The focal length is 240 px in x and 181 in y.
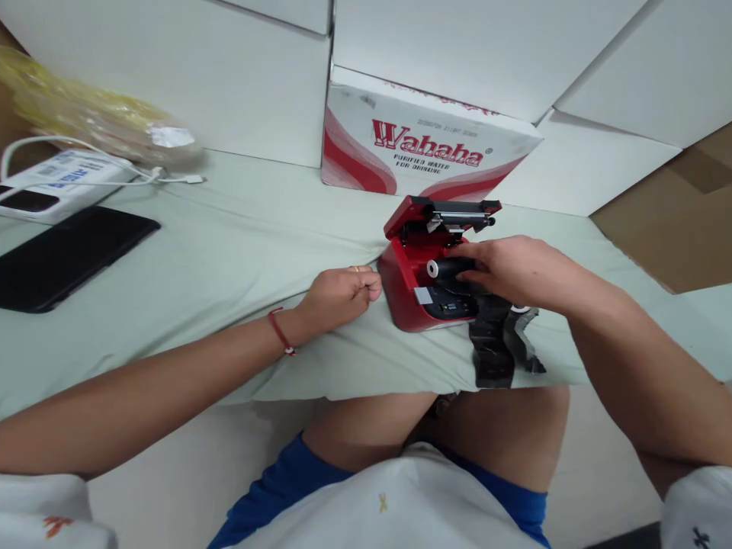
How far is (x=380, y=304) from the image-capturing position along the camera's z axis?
1.111 ft

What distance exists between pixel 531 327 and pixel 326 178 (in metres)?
0.486

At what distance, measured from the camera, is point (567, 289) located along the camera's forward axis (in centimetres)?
16.6

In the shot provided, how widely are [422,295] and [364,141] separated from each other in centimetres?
32.7

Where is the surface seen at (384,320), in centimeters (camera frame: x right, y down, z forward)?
(2.6, 8.3, 32.4)

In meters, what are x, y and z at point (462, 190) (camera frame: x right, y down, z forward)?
(0.196, -0.225, 0.470)

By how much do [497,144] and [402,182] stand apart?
0.172m

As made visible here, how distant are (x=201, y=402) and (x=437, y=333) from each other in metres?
0.263

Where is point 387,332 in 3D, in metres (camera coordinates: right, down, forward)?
(0.029, 0.101, 0.315)

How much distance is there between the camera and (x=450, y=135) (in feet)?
1.168

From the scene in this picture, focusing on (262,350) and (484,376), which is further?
(484,376)

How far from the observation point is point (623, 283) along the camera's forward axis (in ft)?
1.790

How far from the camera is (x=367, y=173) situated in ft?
1.418

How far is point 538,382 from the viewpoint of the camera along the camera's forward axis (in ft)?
1.025

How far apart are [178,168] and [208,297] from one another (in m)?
0.285

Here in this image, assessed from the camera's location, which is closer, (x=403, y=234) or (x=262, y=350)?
(x=262, y=350)

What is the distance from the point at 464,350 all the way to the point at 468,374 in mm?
39

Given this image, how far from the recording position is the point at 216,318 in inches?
11.57

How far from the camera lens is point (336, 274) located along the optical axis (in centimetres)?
26.5

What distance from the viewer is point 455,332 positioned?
0.335m
